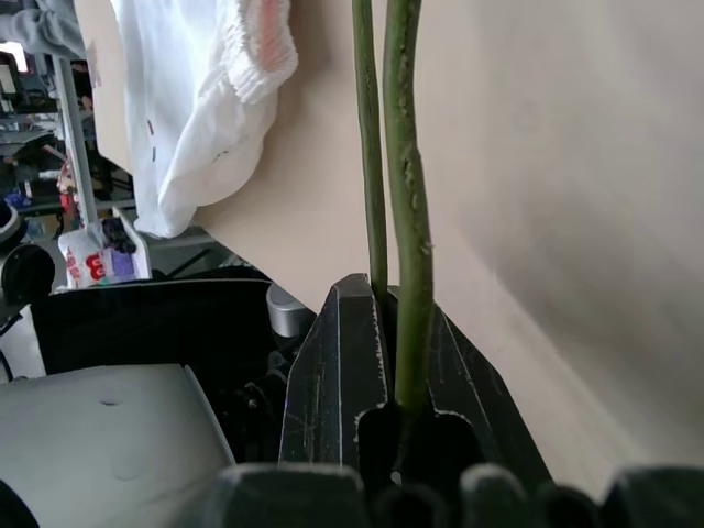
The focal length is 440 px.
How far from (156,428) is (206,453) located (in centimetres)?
3.9

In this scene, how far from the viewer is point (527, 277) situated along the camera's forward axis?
0.12 m

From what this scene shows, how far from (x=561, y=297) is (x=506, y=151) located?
0.140 feet

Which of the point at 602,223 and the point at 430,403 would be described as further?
the point at 602,223

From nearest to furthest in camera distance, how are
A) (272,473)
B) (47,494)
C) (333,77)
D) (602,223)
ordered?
(272,473)
(602,223)
(333,77)
(47,494)

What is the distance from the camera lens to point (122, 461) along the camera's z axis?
0.896 feet

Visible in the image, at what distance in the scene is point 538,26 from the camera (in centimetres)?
10.6

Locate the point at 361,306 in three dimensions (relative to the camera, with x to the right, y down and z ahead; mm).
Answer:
(2, 8, 75)

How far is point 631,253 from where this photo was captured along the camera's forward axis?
101 mm

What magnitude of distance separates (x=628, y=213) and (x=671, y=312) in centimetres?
2.4

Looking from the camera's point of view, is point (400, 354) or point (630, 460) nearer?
point (400, 354)

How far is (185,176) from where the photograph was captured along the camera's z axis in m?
0.19

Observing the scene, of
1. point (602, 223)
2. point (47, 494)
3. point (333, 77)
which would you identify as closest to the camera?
point (602, 223)

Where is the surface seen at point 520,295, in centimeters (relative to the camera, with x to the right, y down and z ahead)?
(5.1, 1.0, 12.6)

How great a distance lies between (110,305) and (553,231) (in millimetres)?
886

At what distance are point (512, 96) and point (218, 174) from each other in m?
0.14

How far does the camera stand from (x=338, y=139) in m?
0.18

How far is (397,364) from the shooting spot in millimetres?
61

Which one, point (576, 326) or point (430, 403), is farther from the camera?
point (576, 326)

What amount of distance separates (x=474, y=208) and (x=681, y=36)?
6.1 centimetres

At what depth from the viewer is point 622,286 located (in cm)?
10.4

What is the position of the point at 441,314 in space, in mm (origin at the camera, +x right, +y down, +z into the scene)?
(17, 9, 76)

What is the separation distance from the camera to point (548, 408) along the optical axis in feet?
0.41
